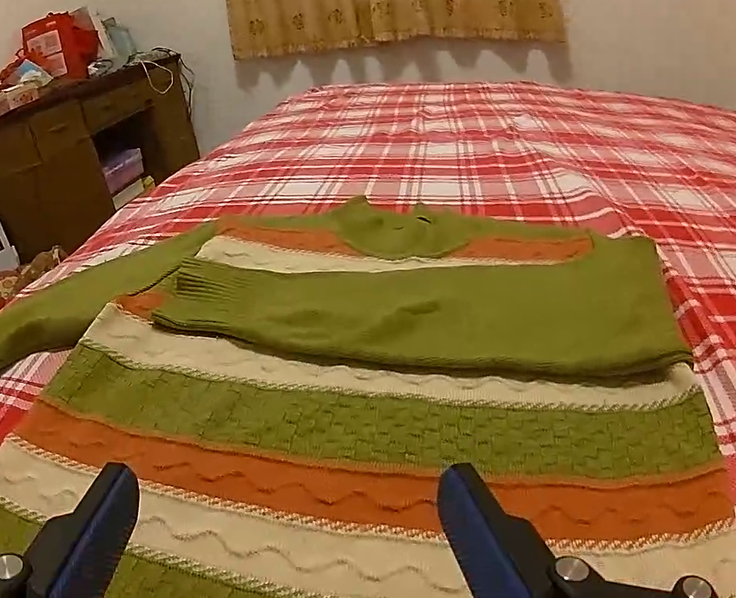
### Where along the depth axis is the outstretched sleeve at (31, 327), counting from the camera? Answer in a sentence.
The outstretched sleeve at (31, 327) is at a depth of 31.0 cm.

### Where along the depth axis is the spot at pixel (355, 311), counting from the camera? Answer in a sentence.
The spot at pixel (355, 311) is at a depth of 32.4 cm.

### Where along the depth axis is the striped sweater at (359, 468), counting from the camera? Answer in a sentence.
The striped sweater at (359, 468) is at a depth of 22.2 cm.

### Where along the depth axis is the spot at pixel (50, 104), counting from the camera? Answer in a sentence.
The spot at pixel (50, 104) is at a depth of 132.5 cm.

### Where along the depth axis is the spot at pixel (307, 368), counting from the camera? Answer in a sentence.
The spot at pixel (307, 368) is at a depth of 28.6 cm.

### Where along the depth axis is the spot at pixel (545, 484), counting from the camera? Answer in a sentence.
The spot at pixel (545, 484) is at a depth of 20.6 cm.

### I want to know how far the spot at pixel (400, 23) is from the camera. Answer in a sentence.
Along the camera's viewing axis, the spot at pixel (400, 23) is 188.6 cm out.

